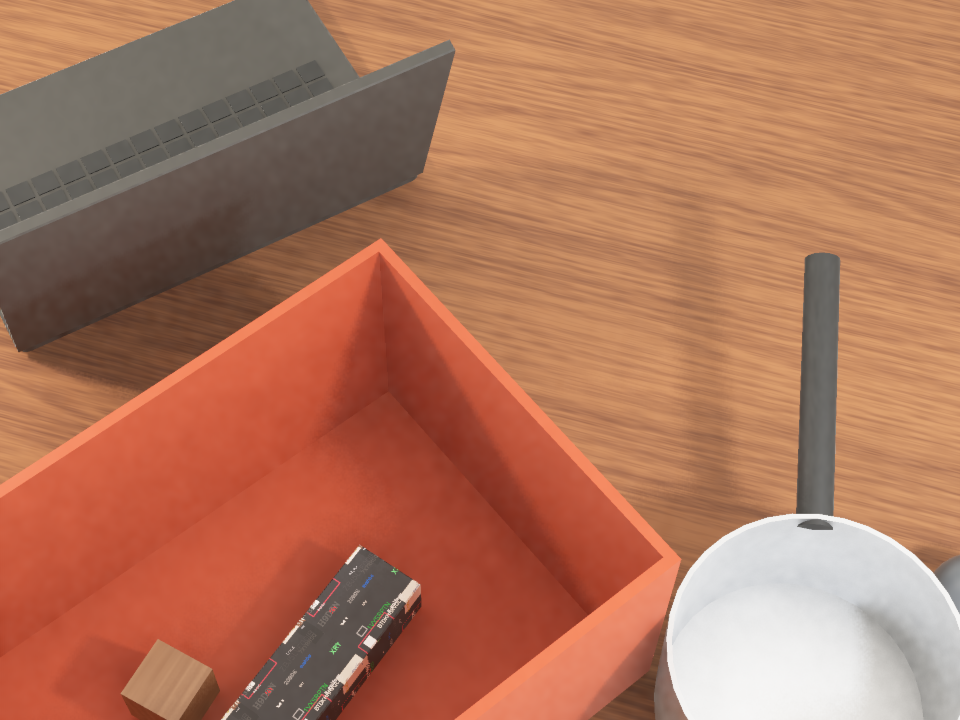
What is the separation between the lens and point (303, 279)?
1181 millimetres

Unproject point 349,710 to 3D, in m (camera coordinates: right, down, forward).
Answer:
(-0.078, 0.211, 1.023)

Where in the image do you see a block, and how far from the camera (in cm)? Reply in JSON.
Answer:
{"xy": [170, 686], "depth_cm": 99.0}

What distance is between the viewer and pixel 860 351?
1.16 m

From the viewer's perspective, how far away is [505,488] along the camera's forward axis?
41.23 inches

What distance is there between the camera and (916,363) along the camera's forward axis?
1.15 m

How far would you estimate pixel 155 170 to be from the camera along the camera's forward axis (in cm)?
98.9

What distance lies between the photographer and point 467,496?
109.6 cm

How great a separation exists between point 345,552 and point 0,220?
350mm

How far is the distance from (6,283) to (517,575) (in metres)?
0.36

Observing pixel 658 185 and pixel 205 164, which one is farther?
pixel 658 185

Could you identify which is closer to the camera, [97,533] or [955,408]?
[97,533]

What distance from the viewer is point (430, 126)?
1.14 meters

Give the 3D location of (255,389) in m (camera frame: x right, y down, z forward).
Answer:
(-0.133, 0.017, 1.010)

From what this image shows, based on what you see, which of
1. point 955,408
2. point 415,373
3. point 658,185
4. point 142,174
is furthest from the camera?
point 658,185

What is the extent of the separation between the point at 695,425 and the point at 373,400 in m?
0.21

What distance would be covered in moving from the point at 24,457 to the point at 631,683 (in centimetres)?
41.8

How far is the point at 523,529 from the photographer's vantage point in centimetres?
106.5
